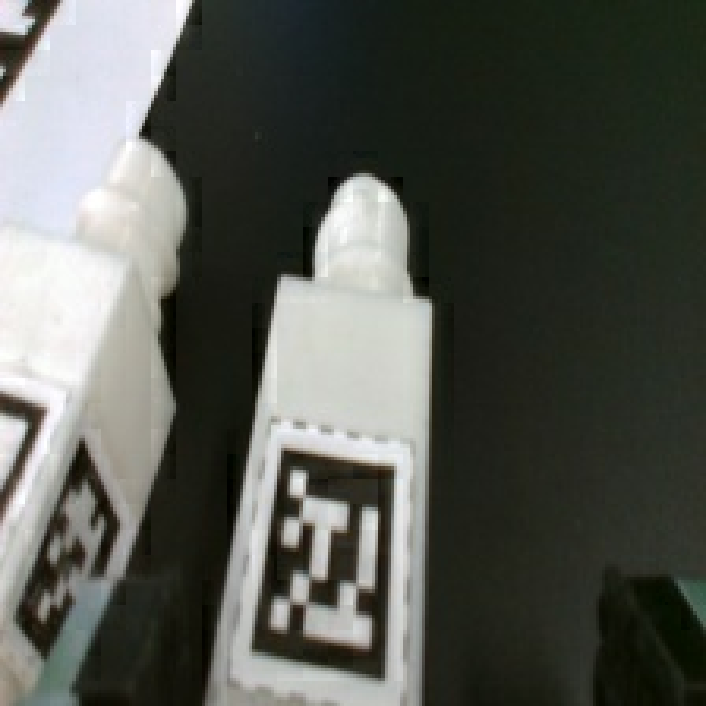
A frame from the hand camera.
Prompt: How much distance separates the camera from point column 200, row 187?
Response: Roughly 15.2 cm

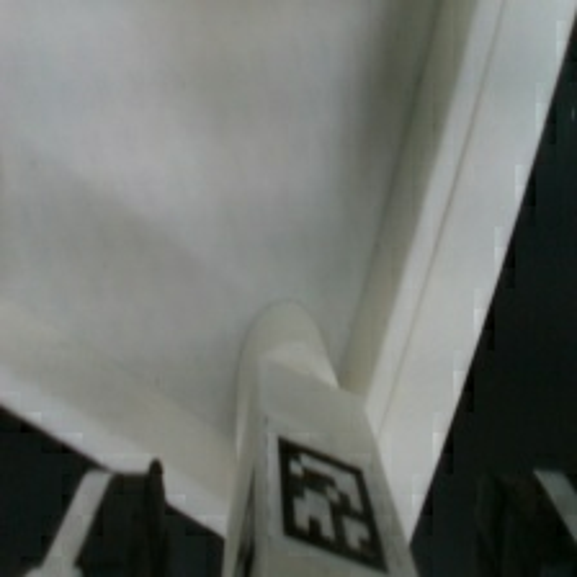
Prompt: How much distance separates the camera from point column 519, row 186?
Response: Roughly 12.0 cm

